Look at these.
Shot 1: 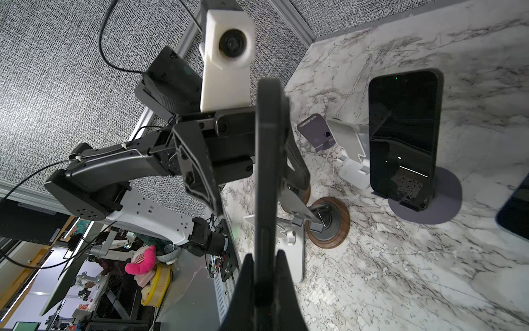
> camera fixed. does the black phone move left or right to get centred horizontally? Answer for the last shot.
Left
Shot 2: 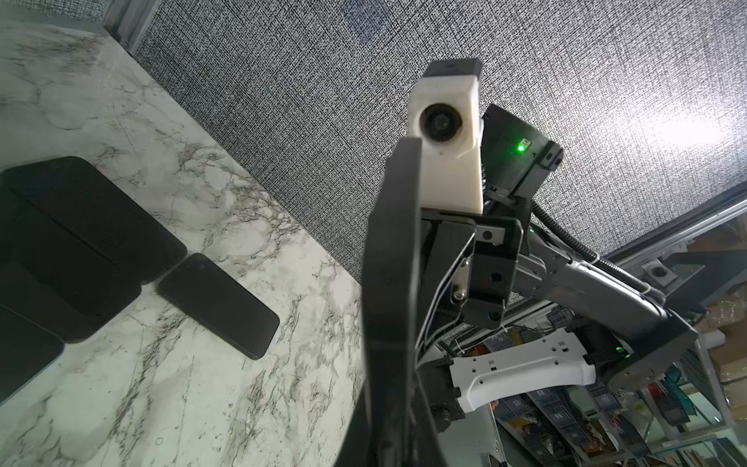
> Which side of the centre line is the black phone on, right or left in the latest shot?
Left
